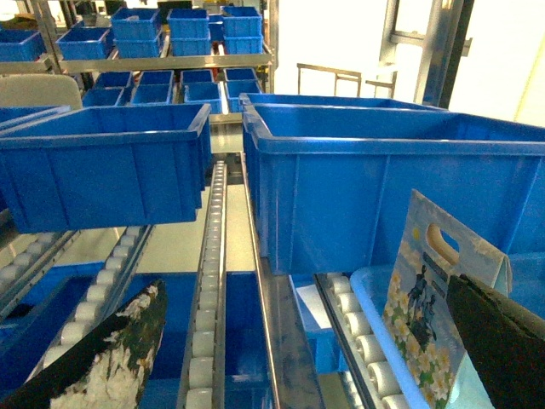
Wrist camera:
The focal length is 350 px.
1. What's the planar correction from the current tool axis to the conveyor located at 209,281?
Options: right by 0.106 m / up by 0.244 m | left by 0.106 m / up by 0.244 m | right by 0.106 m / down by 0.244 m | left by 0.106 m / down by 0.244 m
left by 0.106 m / down by 0.244 m
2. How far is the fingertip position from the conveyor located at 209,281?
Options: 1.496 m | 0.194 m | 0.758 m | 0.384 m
0.384 m
